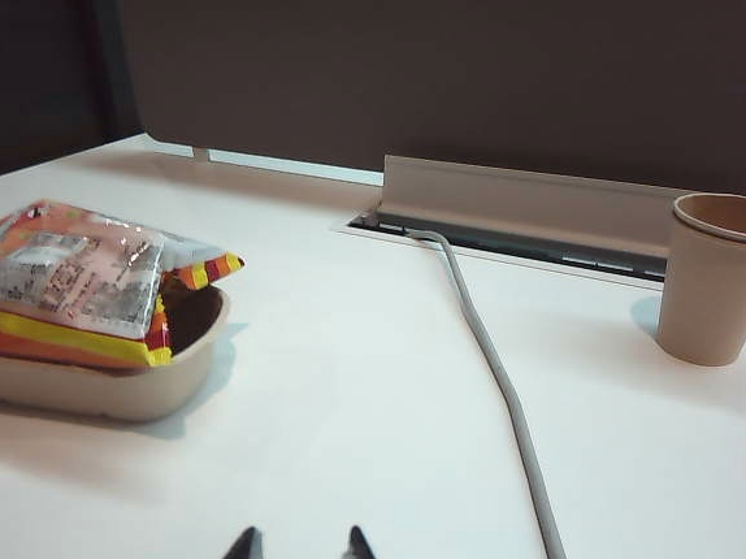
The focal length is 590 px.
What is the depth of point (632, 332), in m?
0.441
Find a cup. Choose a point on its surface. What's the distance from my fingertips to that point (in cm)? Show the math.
Where the fingertips would meet: pixel (304, 540), depth ≈ 9.6 cm
Cup: pixel (714, 298), depth ≈ 37.5 cm
Ahead = object depth − fingertip depth = 37.5 − 9.6 = 27.9 cm
Right of the fingertips ≈ 23.3 cm
Down from the fingertips ≈ -4.5 cm
Distance = √(ahead² + right² + down²) = √(27.9² + 23.3² + (-4.5)²) = 36.6 cm
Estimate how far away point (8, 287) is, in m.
0.322
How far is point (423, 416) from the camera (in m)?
0.359
